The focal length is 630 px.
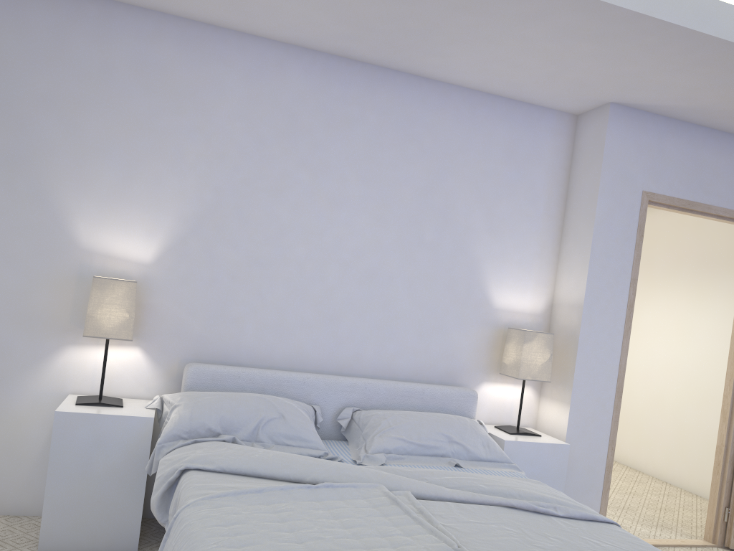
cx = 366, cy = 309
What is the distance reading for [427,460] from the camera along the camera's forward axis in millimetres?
3029

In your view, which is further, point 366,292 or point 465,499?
point 366,292

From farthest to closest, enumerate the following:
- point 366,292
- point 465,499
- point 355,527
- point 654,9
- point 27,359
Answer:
point 366,292
point 27,359
point 654,9
point 465,499
point 355,527

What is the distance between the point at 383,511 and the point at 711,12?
2.39 meters

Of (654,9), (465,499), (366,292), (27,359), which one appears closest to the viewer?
(465,499)

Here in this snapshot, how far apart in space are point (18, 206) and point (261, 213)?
113cm

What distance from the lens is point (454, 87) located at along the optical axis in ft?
11.7

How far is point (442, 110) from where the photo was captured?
356 cm

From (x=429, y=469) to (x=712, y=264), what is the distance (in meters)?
3.91

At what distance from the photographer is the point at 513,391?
149 inches

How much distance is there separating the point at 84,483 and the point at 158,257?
43.7 inches

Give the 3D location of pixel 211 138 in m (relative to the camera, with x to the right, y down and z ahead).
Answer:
(-0.78, -0.86, 3.20)

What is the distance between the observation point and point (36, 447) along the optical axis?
304cm

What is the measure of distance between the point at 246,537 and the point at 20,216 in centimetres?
207

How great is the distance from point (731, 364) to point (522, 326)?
1372 mm

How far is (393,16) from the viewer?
2834mm

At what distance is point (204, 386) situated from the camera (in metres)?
3.09

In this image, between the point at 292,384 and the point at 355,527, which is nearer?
the point at 355,527

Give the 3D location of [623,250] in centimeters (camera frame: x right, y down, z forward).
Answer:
(146, -34, 361)

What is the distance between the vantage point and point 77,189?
303 centimetres

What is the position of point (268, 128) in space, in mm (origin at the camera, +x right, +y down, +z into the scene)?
(-510, -939, 3286)

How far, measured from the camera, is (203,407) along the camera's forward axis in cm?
279

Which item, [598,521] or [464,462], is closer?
[598,521]
